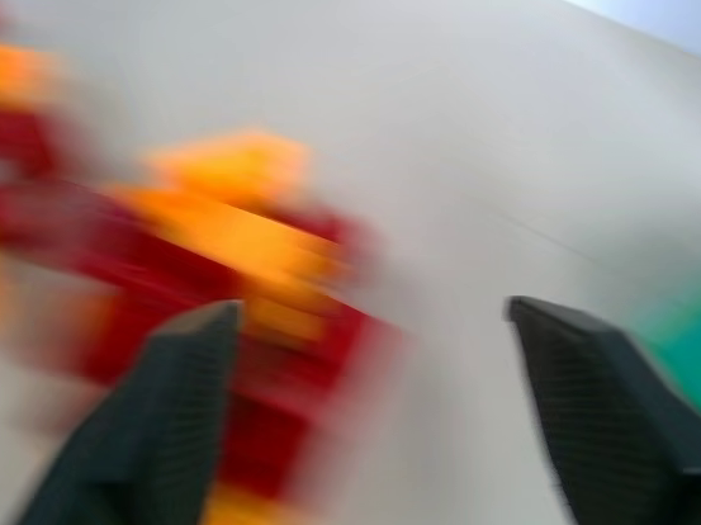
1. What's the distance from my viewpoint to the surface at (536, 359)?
approx. 8.9cm
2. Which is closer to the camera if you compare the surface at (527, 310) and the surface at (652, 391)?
the surface at (652, 391)
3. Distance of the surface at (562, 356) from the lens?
approx. 7.9cm
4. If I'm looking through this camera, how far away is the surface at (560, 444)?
approx. 7.8cm
